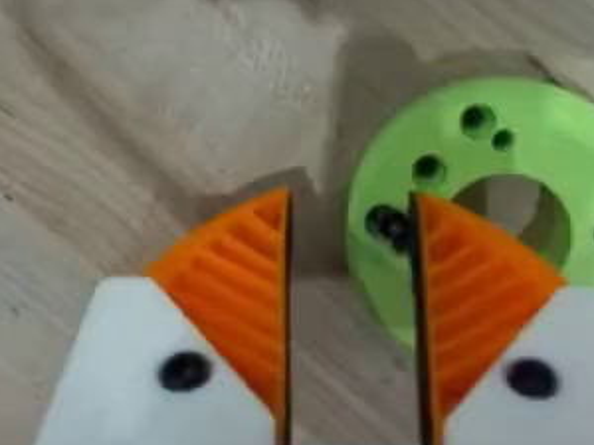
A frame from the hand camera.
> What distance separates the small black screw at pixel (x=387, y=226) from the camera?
20.2 centimetres.
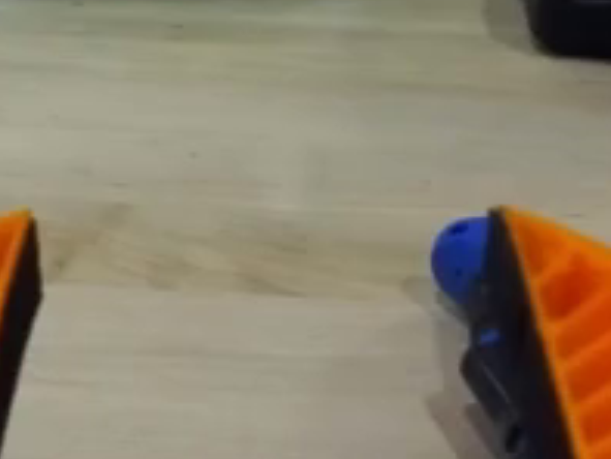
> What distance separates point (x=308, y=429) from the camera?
36.2 centimetres.
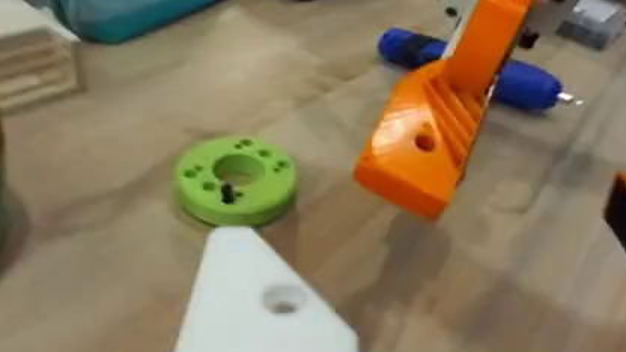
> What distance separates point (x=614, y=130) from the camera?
57.7 centimetres.
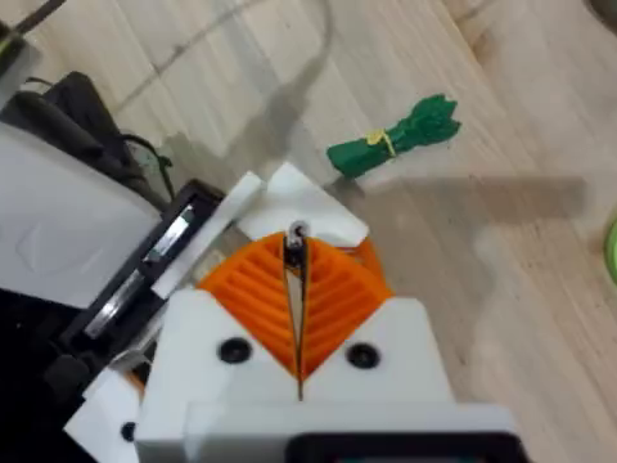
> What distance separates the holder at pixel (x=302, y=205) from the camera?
22.0 centimetres.
